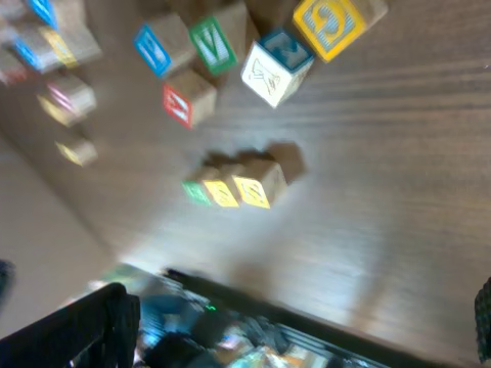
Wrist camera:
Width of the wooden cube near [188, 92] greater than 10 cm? No
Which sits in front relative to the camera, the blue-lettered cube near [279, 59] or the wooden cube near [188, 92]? Should be the blue-lettered cube.
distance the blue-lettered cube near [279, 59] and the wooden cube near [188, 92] Just about 11 cm.
